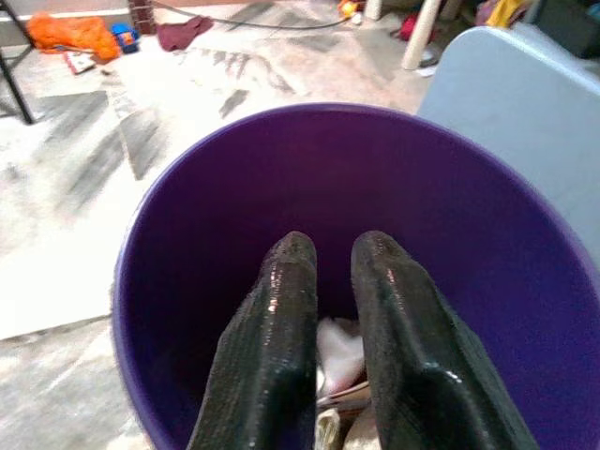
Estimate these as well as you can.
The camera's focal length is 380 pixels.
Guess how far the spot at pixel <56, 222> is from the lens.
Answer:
Around 0.877 metres.
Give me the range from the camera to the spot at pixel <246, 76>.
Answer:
Around 1.286 metres.
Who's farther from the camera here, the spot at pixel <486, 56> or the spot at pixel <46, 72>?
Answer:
The spot at pixel <46, 72>.
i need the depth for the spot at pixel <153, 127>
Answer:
Around 1.095 metres.
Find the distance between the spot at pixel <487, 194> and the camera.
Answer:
Around 0.298 metres.
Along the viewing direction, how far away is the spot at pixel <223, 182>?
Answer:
Around 0.284 metres.
